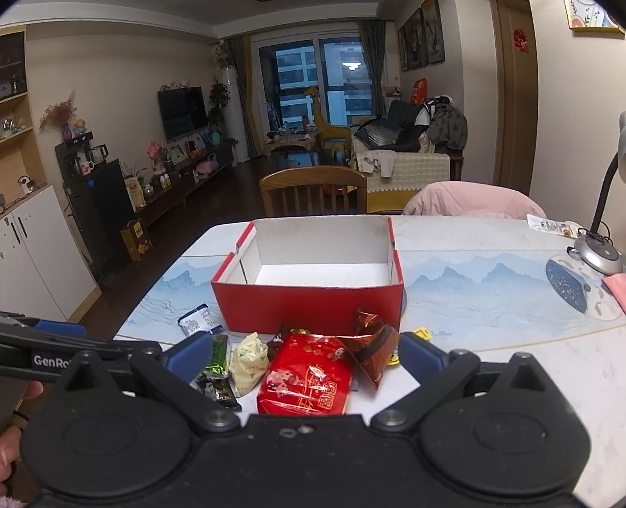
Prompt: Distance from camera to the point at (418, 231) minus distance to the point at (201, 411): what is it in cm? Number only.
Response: 63.3

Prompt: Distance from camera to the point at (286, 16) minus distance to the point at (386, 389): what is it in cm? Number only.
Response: 293.5

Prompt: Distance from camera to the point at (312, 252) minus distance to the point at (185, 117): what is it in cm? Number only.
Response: -285.7

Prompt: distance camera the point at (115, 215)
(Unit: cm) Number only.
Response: 207.1

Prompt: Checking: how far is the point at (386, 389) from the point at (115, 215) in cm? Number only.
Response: 251.9

